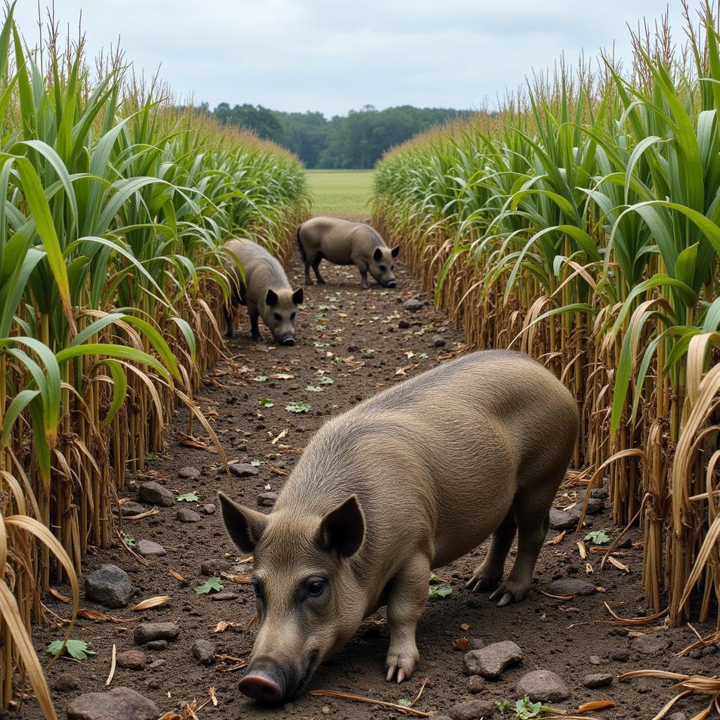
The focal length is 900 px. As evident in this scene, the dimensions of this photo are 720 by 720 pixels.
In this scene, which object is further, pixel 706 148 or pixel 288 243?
pixel 288 243

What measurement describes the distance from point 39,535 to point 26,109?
1641 mm

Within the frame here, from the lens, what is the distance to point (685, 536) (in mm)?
2810

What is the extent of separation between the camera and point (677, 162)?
2818 mm

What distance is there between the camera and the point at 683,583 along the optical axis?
9.31 feet

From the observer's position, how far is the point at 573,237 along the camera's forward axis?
13.7 feet

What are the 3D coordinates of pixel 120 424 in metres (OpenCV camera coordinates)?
(-1.06, 0.29, 4.00)

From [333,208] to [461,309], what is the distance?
18373mm

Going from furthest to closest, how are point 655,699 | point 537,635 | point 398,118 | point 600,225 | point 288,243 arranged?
point 398,118, point 288,243, point 600,225, point 537,635, point 655,699

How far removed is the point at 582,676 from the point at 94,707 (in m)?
1.40

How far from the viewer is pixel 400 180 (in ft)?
46.5

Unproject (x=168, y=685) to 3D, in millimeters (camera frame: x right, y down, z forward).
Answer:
(-575, 979, 2710)

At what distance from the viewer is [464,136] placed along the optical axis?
8476mm

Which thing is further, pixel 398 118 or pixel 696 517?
pixel 398 118

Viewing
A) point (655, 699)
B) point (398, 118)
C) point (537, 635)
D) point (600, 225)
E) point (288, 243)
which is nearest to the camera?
point (655, 699)

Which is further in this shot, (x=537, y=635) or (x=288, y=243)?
(x=288, y=243)

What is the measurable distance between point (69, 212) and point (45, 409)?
47.7 inches

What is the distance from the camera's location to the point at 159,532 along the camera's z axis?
391 centimetres

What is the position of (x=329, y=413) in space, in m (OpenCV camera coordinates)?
(-0.20, 0.35, 5.89)

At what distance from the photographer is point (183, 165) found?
19.2ft

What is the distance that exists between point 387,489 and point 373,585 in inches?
11.7

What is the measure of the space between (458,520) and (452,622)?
39 centimetres

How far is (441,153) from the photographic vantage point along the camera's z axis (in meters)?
9.52
